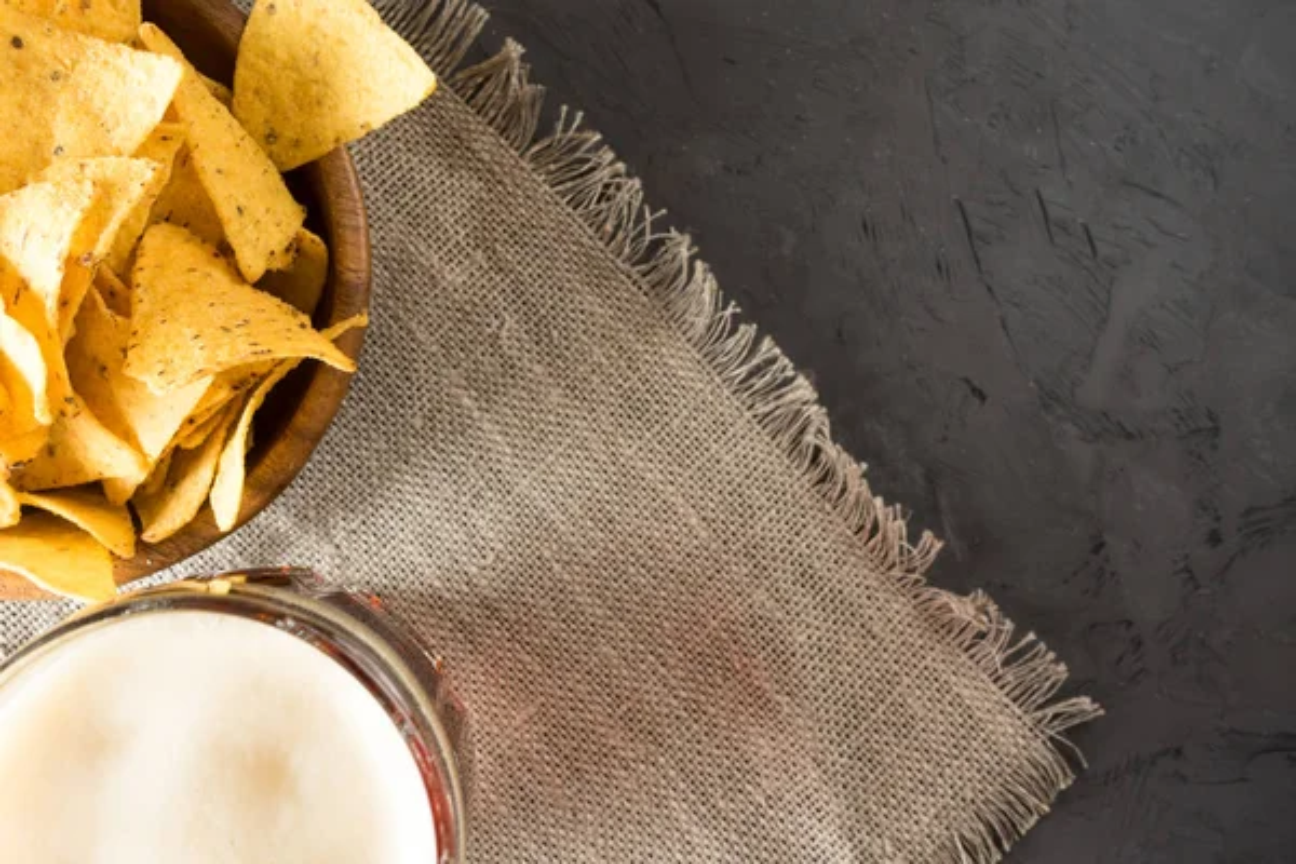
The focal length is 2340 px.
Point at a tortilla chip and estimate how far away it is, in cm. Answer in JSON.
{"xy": [234, 173], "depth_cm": 45.8}
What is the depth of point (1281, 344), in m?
0.559
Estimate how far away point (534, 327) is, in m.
0.538
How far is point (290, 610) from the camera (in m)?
0.489
